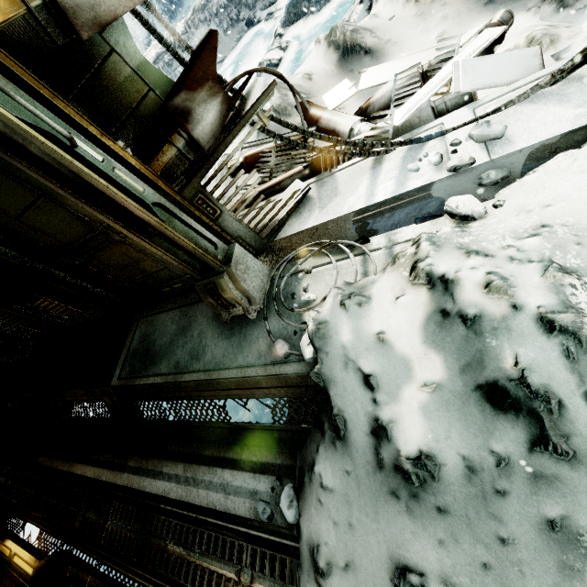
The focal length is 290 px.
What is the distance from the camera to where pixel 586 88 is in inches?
64.7

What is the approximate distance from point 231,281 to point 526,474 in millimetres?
1902

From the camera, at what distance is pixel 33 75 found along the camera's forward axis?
56.2 inches

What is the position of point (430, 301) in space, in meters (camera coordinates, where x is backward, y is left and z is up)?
(-1.42, -0.66, -0.04)

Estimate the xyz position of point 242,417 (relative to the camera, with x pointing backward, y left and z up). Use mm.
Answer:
(-5168, 896, -2188)

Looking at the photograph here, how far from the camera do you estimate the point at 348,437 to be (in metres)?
1.62

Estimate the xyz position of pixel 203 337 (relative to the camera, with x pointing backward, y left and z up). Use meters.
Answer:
(-2.61, 0.80, -0.39)

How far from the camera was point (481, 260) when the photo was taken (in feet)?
4.23

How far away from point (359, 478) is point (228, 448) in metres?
1.31

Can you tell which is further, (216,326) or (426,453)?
(216,326)

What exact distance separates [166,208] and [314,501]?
1.99 meters

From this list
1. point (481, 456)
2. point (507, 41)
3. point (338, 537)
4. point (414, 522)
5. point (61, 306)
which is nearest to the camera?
point (481, 456)

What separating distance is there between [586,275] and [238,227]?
209 centimetres

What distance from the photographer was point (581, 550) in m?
1.08

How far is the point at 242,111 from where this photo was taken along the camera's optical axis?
1.99 meters

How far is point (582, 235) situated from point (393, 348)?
3.10 ft

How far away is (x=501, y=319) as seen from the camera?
120 centimetres

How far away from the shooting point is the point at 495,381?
120cm

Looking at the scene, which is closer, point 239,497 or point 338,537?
point 338,537

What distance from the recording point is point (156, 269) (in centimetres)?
271

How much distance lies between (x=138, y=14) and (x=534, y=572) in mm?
3243

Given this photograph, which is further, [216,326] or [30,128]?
[216,326]

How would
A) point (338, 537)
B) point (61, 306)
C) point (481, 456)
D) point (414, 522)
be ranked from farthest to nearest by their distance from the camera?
point (61, 306) > point (338, 537) > point (414, 522) > point (481, 456)
